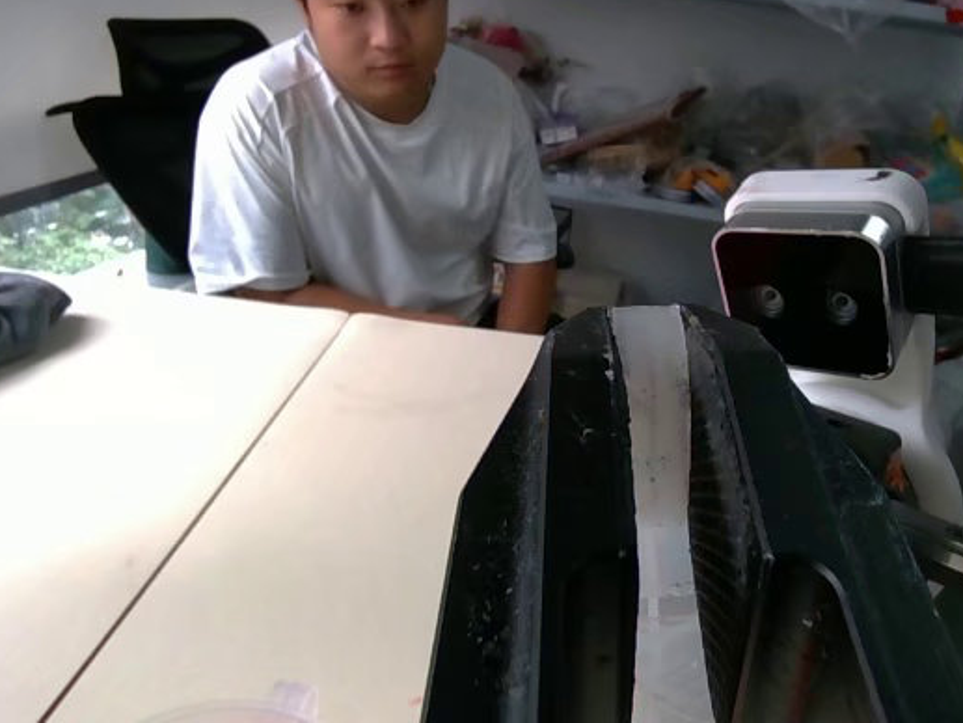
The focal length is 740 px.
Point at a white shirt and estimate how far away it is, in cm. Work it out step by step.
Position in the image: (395, 215)
Edges: (195, 161), (542, 191)
Apparent size = sqrt((542 - 195)^2 + (191 - 161)^2) = 348 px
Physical size ≈ 46.0 cm
Distance from the camera = focal length * physical size / apparent size = 740 * 46.0 / 348 = 97.8 cm
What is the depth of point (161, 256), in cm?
115.7
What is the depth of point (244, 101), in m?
0.865
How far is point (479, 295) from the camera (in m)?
1.106
